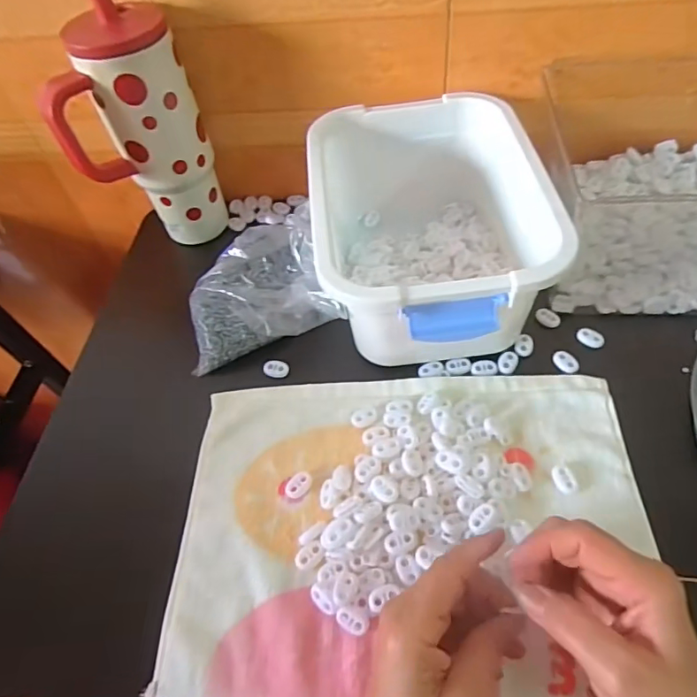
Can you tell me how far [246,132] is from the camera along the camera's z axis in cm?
57.1

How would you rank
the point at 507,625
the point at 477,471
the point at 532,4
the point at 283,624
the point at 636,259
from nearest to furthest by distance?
the point at 507,625 < the point at 283,624 < the point at 477,471 < the point at 532,4 < the point at 636,259

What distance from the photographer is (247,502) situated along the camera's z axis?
383mm

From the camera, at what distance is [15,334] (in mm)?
782

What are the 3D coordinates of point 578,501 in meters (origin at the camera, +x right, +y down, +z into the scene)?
(0.166, 0.111, 0.356)

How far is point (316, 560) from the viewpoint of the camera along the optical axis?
354mm

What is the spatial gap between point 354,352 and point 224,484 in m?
0.156

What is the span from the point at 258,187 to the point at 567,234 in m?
0.386

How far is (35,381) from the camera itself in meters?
0.830

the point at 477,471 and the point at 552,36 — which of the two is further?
the point at 552,36

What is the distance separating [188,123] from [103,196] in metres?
0.265

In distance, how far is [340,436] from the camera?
1.347 feet

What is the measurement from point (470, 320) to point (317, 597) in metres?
0.221

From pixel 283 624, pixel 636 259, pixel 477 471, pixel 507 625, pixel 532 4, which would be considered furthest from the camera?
pixel 636 259

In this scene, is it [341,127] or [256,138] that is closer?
[341,127]

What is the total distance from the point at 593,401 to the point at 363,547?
22.1cm

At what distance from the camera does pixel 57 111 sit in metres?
0.417

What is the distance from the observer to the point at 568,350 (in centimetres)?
44.1

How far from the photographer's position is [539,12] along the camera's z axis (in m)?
0.427

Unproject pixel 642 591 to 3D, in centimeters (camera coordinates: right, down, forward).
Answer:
(14.8, 12.2, 24.6)

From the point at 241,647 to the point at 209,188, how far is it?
431 mm

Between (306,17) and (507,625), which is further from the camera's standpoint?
(306,17)

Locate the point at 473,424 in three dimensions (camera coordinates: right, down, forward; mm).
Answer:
(101, 61, 396)
